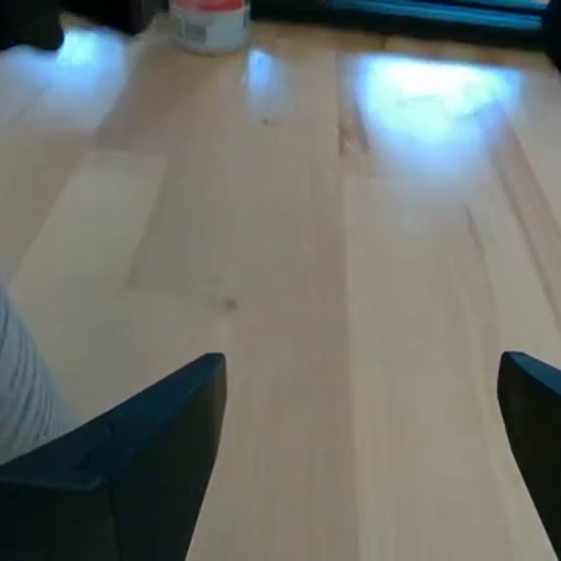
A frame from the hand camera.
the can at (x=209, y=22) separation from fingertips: 13 inches
